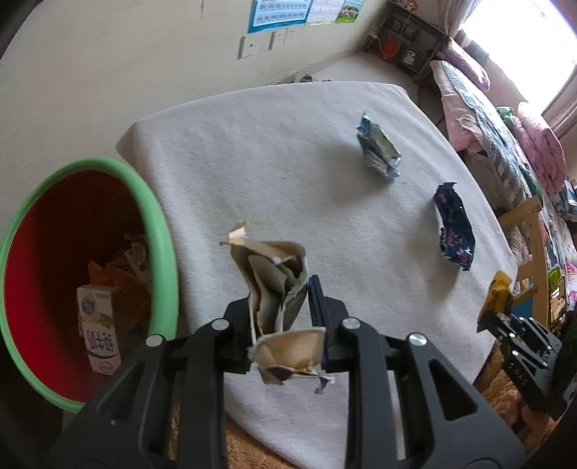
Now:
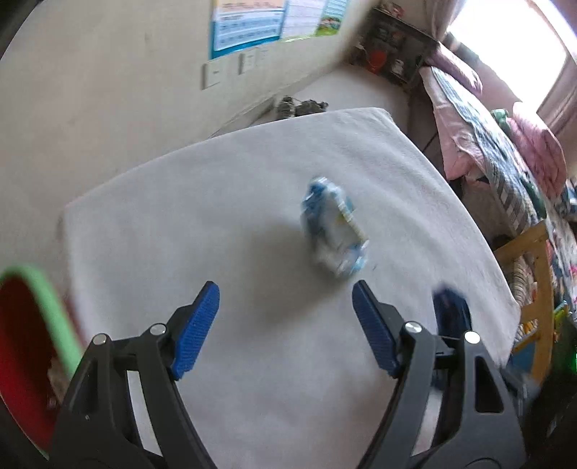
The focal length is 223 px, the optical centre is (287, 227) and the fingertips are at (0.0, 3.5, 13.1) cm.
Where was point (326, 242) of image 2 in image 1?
[374, 153]
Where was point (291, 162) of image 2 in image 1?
[339, 109]
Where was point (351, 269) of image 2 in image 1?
[391, 175]
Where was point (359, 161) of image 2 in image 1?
[386, 117]
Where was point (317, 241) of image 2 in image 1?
[368, 152]
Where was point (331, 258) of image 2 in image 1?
[379, 163]
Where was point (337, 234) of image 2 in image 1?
[382, 148]
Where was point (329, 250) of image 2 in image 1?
[377, 158]
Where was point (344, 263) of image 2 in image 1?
[388, 168]
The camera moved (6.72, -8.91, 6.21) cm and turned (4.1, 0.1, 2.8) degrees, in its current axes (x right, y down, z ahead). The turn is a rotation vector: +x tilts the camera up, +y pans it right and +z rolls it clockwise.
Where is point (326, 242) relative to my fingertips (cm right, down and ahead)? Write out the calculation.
Match in image 1: (374, 153)
Lens distortion: too large to triangulate
Depth ~ 18.4 cm
Right of the camera = (x - centre x) * depth / focal length = (326 - 287) * 18.4 / 223 = 3.2 cm
Down from the camera = (y - centre y) * depth / focal length = (242 - 227) * 18.4 / 223 = 1.2 cm
Offset = (right, down, depth) - fingertips = (3.2, 1.2, 18.4) - (0.0, 3.5, 13.1) = (3.2, -2.3, 5.3) cm
Between the fingers? no
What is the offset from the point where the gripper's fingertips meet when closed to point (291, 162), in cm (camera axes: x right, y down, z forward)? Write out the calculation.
Match in image 1: (339, 109)
Lens distortion: too large to triangulate
Depth ~ 25.1 cm
Right of the camera ~ 0.6 cm
Down from the camera ~ -7.5 cm
Offset = (right, down, depth) - fingertips = (0.6, -7.5, 25.1) - (0.0, 3.5, 13.1) = (0.6, -11.0, 12.0) cm
Between the fingers? no
